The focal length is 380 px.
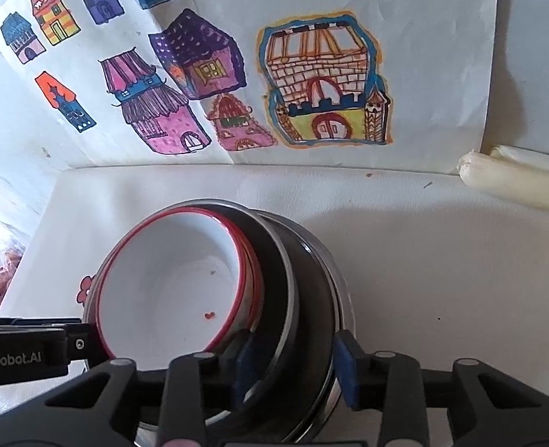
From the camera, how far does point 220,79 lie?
0.241 metres

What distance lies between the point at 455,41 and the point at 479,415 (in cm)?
17.9

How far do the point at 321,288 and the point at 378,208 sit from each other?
3.77 inches

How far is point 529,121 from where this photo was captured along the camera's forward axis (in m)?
0.186

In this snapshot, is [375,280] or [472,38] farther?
[375,280]

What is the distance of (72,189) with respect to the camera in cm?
38.4

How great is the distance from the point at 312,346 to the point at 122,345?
87 mm

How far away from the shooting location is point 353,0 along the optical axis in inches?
6.59

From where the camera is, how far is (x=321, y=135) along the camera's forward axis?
256 mm

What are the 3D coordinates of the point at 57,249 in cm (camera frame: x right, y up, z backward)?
(-22.2, -2.3, -34.2)

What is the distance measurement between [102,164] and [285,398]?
0.343 m

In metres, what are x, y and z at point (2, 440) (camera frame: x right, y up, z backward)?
(-0.049, -0.037, -0.046)

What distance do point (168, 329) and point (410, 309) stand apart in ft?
0.429

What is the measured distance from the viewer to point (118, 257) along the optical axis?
18.0 centimetres

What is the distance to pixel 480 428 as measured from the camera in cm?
5.3

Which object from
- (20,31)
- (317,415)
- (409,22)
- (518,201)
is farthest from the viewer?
(20,31)

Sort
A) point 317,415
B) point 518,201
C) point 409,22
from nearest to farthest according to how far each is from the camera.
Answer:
point 317,415
point 409,22
point 518,201

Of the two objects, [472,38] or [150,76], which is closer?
[472,38]

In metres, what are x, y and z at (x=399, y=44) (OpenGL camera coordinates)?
(0.065, 0.097, -0.181)

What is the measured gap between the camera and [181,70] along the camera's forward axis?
0.787 ft

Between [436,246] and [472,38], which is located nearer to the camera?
[472,38]

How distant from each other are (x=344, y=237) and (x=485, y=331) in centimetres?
10.6

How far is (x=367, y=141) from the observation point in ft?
0.800
